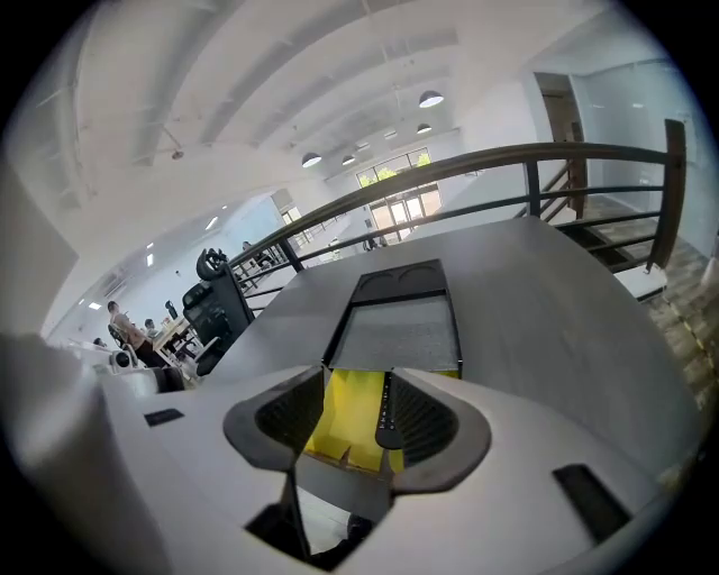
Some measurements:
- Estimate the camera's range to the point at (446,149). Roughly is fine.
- 425 cm
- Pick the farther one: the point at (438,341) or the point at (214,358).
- the point at (214,358)
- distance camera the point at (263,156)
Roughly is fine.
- 355 cm
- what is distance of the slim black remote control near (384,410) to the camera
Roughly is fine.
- 21 cm
